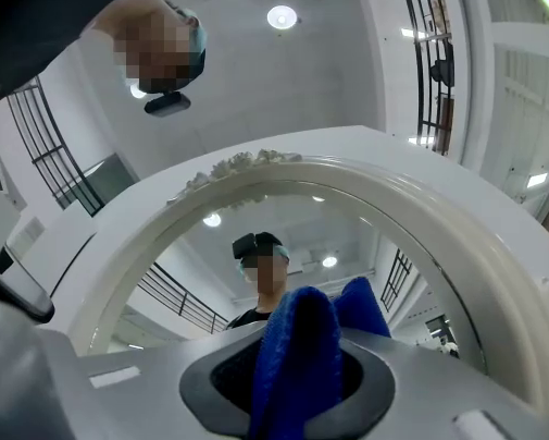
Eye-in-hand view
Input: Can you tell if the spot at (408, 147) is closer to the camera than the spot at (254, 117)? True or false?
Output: True
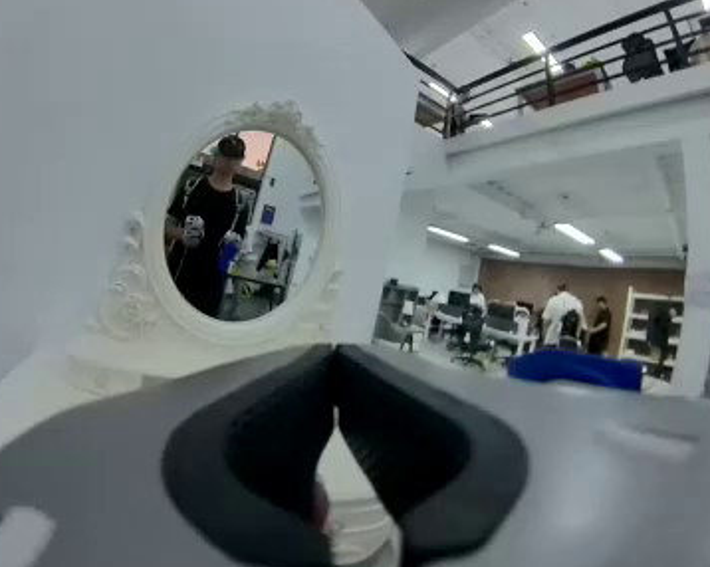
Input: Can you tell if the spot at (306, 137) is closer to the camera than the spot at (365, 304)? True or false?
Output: True
